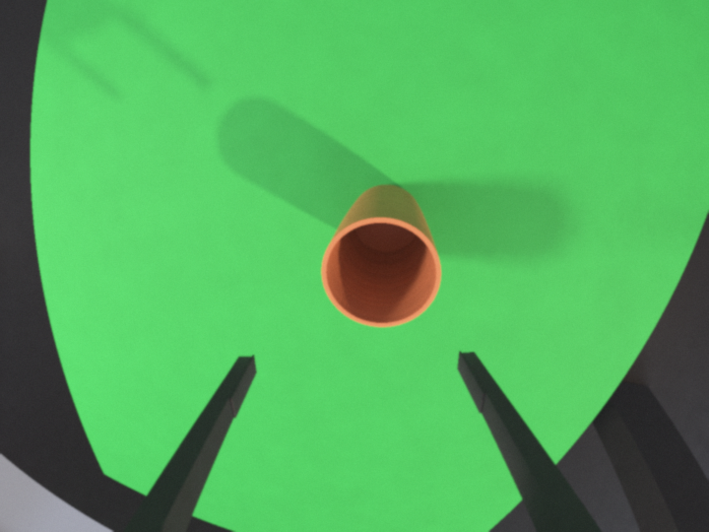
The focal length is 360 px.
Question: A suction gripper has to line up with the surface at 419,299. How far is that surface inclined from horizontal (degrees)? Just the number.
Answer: 89

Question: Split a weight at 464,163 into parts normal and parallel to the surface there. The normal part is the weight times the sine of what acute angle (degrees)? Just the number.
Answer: 90

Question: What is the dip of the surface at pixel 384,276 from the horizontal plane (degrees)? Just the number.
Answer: 88

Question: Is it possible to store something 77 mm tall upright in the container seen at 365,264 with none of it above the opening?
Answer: Yes.

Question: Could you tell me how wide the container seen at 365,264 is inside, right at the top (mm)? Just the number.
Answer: 76

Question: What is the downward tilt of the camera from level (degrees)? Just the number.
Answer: 66

